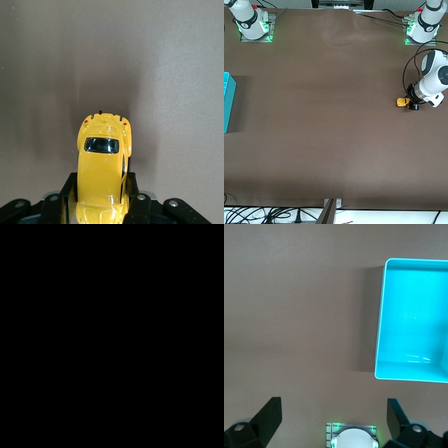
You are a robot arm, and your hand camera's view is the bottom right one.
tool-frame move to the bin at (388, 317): Right by 14 centimetres, up by 7 centimetres, forward by 41 centimetres.
